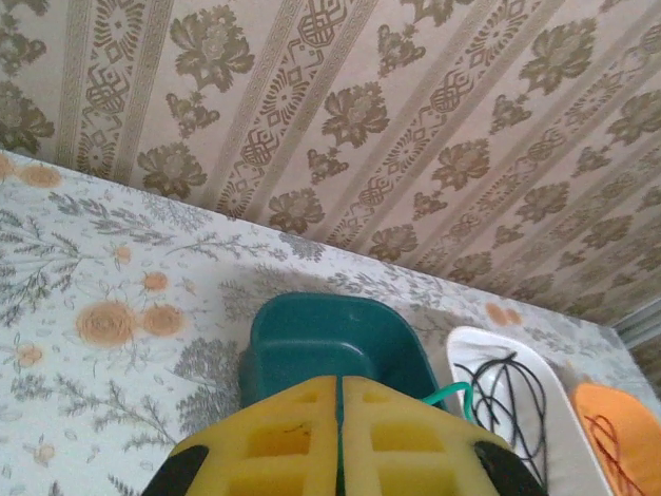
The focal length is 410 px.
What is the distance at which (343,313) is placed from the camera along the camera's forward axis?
0.38 metres

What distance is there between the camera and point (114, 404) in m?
0.28

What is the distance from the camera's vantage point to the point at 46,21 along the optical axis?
311 millimetres

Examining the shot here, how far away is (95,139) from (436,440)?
422 millimetres

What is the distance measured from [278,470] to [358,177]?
1.354 ft

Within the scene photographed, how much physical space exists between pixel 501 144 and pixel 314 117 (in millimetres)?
206

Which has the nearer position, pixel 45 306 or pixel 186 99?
pixel 45 306

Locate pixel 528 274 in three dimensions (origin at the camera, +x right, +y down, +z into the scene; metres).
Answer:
(0.307, 0.042, 0.630)

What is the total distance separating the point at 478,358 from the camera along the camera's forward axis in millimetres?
457

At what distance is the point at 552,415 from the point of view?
0.44 metres

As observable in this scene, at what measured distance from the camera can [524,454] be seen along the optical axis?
1.435 feet

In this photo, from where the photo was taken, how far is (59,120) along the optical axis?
36.9cm

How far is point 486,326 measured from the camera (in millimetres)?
560

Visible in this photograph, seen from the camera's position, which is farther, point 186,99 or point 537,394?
point 537,394

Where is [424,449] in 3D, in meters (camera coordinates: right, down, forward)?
(0.016, 0.035, 0.071)

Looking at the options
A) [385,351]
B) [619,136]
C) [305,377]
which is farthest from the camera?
[619,136]

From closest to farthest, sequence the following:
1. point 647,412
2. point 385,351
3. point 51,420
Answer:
point 51,420 < point 385,351 < point 647,412

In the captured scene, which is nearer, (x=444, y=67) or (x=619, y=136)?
(x=444, y=67)

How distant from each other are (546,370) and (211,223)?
0.40 metres

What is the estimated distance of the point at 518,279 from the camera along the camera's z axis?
634mm

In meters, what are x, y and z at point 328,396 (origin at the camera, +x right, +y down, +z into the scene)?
(0.000, 0.029, 0.080)

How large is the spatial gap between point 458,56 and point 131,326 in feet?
1.18

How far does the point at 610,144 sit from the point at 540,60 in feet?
0.51
